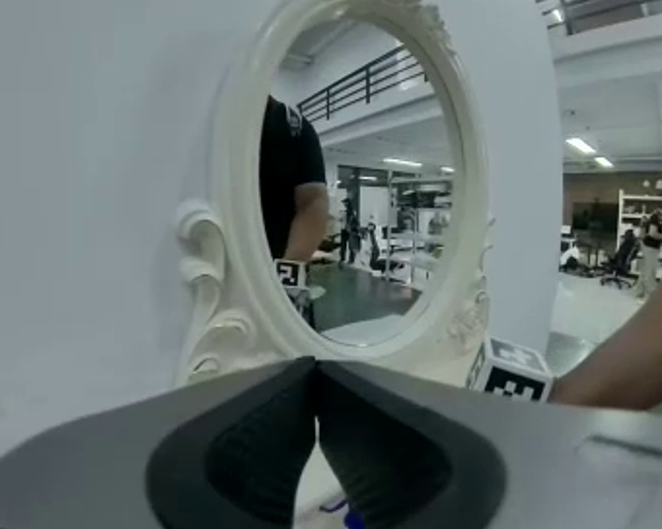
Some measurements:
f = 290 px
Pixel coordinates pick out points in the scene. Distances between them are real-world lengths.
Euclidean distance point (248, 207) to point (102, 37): 10.8 inches
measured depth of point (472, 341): 26.2 inches
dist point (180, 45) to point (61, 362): 16.5 inches
